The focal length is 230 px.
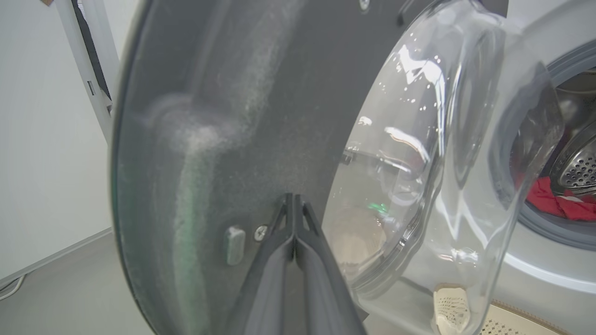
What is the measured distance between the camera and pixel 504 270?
409mm

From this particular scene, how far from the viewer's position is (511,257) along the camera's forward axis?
405 millimetres

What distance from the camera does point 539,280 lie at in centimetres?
37.9

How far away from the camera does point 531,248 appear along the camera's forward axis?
0.388m

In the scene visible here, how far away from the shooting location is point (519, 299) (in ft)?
1.351
